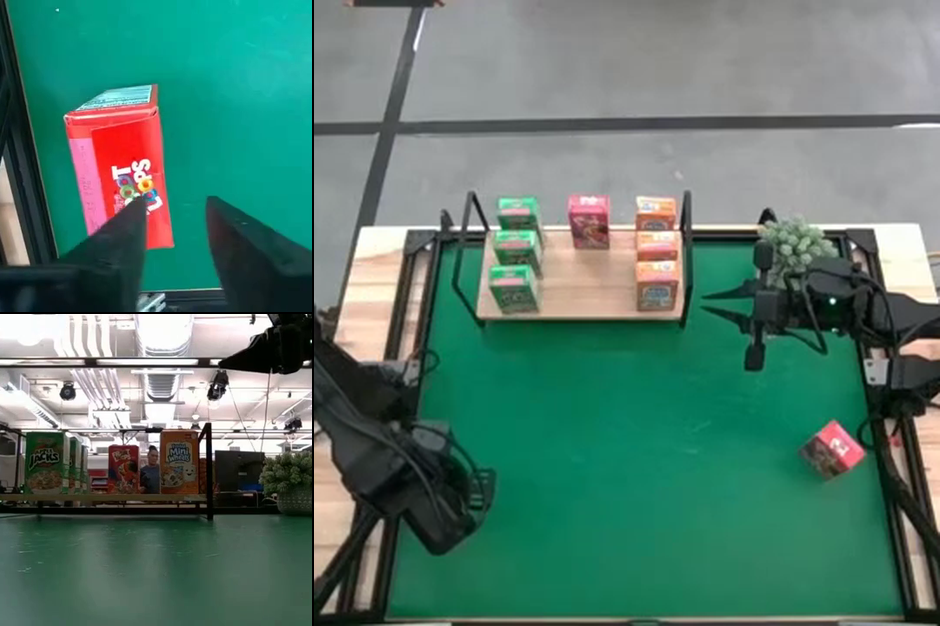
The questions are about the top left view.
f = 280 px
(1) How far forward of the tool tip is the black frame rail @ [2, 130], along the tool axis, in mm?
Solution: 88
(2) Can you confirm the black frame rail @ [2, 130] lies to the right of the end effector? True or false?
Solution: False.
